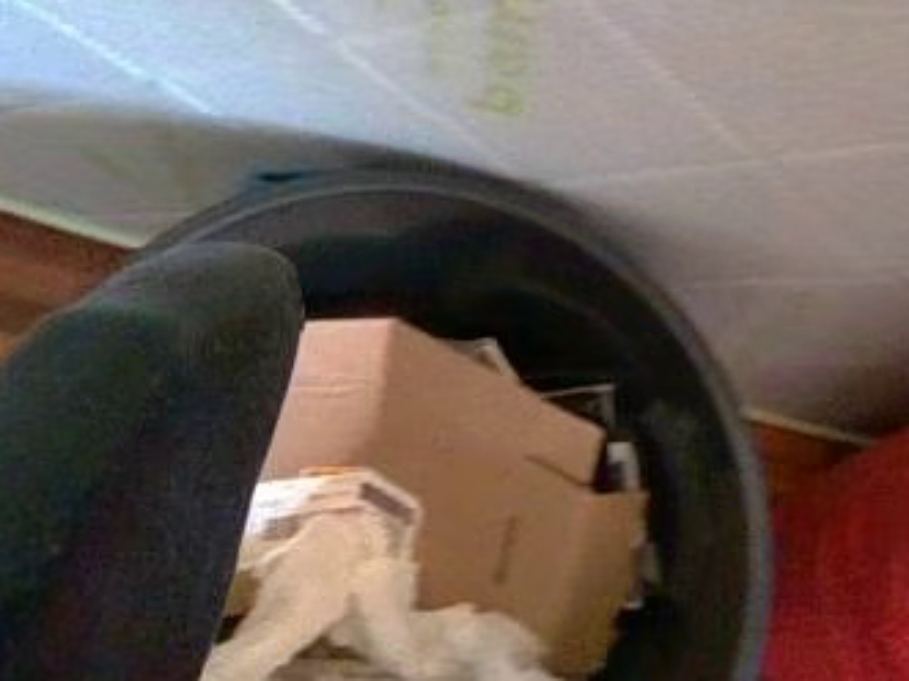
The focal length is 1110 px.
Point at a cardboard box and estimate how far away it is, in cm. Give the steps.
Pixel: (517, 539)
Endpoints: (420, 558), (515, 381)
Span in pixels = √((515 - 420)² + (558 - 381)²) = 201 px
Actual span ≈ 9.7 cm
Distance = focal length × actual span / span in pixels = 1110 × 9.7 / 201 = 53.6 cm
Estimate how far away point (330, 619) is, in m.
0.52
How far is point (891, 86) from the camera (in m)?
0.33
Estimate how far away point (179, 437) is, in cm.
7.3
